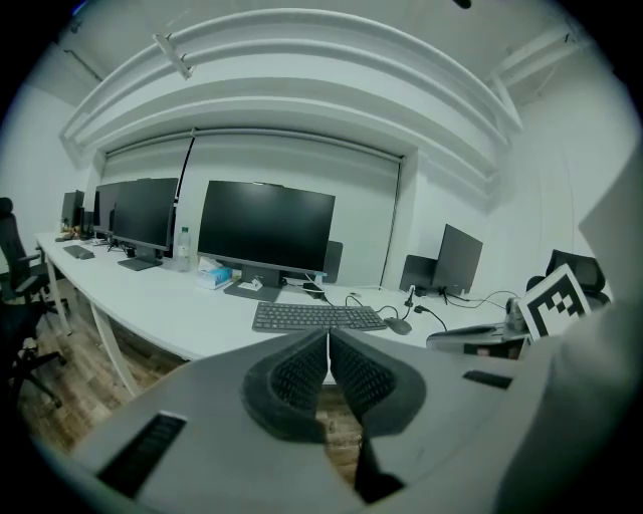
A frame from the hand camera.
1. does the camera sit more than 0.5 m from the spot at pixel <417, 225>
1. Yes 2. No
1.
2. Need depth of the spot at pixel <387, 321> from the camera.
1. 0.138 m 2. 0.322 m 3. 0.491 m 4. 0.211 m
3.
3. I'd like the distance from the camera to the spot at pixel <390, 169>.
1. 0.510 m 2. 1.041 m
2.
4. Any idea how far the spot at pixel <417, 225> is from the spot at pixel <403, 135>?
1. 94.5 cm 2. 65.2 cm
2.
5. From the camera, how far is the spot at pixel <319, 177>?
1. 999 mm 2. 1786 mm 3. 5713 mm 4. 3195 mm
1.
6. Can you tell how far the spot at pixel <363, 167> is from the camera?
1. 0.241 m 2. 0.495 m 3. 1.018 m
3.
